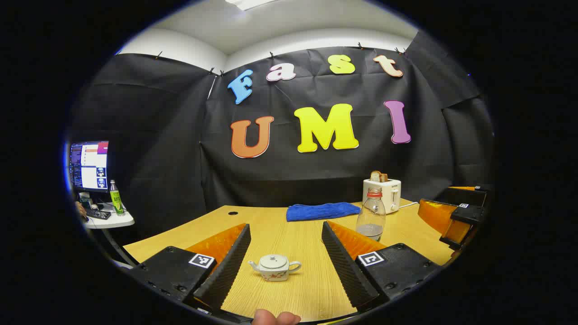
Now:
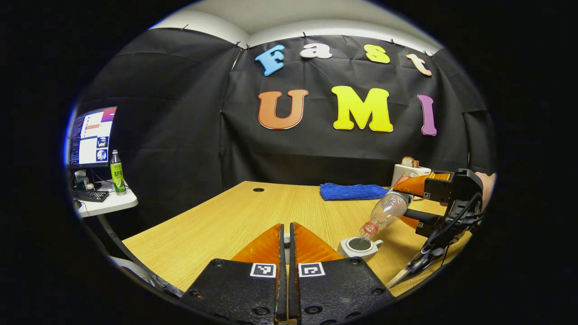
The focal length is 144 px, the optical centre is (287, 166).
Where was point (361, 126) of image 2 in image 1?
[325, 147]
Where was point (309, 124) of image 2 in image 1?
[276, 150]
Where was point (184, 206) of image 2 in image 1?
[174, 228]
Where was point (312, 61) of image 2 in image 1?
[277, 84]
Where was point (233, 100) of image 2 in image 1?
[209, 131]
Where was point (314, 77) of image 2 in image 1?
[279, 101]
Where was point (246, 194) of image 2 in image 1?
[222, 217]
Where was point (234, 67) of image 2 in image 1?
[210, 96]
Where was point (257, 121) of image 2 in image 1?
[230, 151]
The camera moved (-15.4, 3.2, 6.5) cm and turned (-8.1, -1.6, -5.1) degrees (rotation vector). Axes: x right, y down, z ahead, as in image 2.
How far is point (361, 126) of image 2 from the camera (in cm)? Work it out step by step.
Same point in image 1: (325, 147)
Lens distortion: too large to triangulate
Depth by eye ≈ 68.5 cm
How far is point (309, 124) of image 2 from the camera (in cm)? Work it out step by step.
Same point in image 1: (276, 150)
Lens distortion: too large to triangulate
Depth by eye ≈ 76.9 cm
